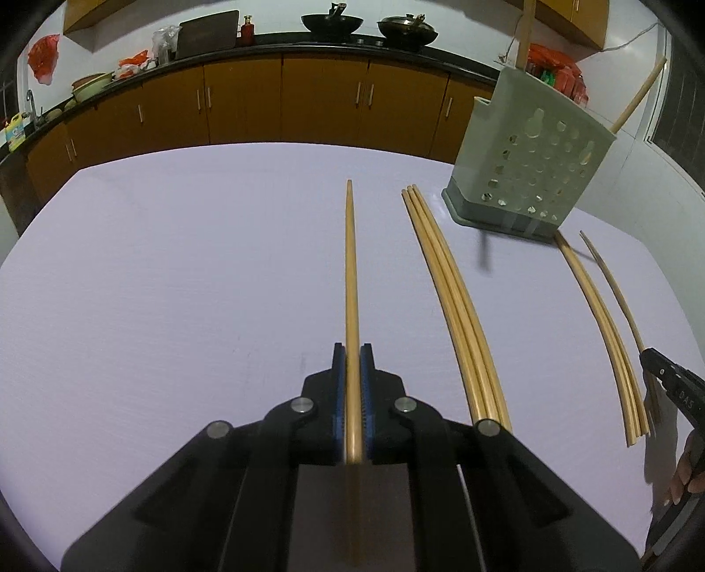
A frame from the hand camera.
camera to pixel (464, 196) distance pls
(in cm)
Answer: 20.9 centimeters.
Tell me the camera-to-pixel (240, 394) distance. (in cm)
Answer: 11.5 centimeters.
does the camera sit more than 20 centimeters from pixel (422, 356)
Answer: No.
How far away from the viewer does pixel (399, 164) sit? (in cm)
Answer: 28.5 centimeters.
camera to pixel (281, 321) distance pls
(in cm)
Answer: 14.4 centimeters.
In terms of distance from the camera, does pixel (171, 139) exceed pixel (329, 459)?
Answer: Yes.
